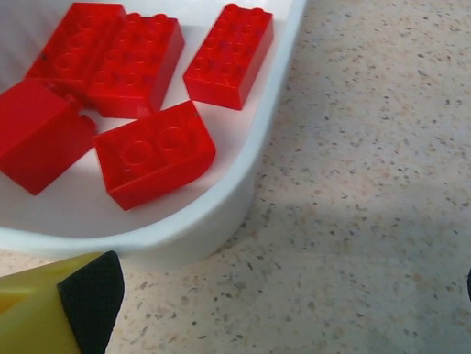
In this wrist-cam shot, is the white tray at (180, 229) on the left or the right side of the fingers?

left

